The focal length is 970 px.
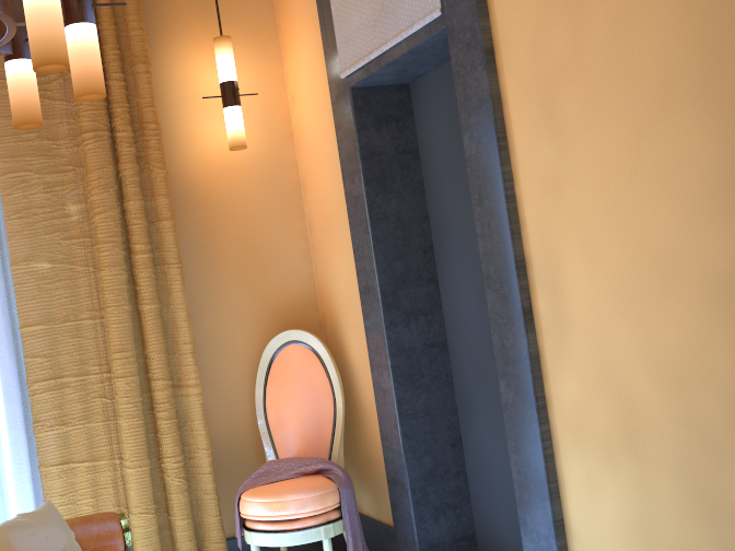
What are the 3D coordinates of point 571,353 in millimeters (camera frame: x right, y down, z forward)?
(627, 242, 3035)

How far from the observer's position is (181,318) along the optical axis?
441 centimetres

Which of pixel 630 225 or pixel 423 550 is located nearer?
pixel 630 225

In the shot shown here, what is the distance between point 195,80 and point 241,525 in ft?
7.01

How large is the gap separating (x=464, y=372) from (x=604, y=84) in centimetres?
174

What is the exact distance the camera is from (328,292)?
15.7 feet

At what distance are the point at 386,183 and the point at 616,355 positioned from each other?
63.9 inches

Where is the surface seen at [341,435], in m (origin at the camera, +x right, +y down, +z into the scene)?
(-0.12, 0.75, 4.53)

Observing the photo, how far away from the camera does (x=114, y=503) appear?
429 centimetres

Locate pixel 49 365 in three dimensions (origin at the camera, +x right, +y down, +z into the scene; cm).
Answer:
(-140, 40, 421)

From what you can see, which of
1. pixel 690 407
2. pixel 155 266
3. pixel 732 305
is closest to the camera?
pixel 732 305

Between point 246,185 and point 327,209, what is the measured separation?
0.45 m

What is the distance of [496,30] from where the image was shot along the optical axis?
317cm

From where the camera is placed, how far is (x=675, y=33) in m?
2.47

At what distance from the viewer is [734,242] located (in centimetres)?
238

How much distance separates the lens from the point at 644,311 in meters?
2.71

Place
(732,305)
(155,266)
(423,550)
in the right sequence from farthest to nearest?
(155,266)
(423,550)
(732,305)

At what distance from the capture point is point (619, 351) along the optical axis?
9.27 feet

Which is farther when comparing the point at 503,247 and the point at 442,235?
the point at 442,235

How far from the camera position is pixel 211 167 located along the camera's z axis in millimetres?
4718

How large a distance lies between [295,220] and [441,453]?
4.63 feet

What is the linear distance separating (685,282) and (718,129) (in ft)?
1.33
